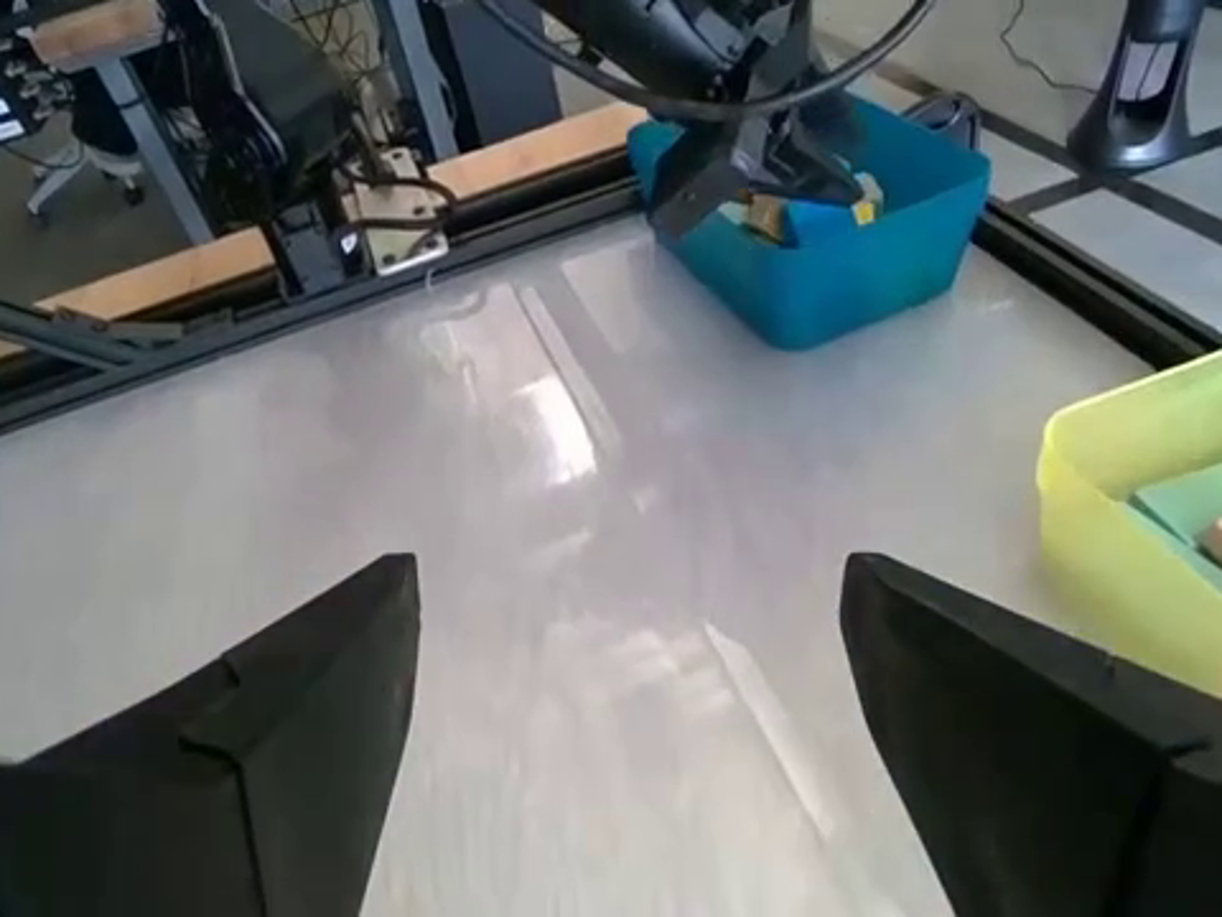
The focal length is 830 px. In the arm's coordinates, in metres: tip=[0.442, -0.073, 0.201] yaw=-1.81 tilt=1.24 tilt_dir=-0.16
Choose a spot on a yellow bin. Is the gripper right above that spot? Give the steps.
Yellow bin: at (1121, 561)
Where the gripper would land: below the image
Error right in the image ≈ 0.146 m
Error up in the image ≈ 0.107 m
Image right, in the arm's axes = (cos(yaw), sin(yaw)) = (cos(-1.81), sin(-1.81)) = (-0.237, -0.972)
Image up, in the arm's axes = (-sin(yaw), cos(yaw)) = (0.972, -0.237)
Move = error right × image right + error up × image up = 0.146 × (-0.237, -0.972) + 0.107 × (0.972, -0.237) = (0.069, -0.167) m
Goal = tip + move = (0.442, -0.073) + (0.069, -0.167) = (0.511, -0.240) m
Distance to move = √(0.069² + (-0.167)²) = 0.181 m
Lined up (within 0.02 m)? 0.181 ≥ 0.02, so no
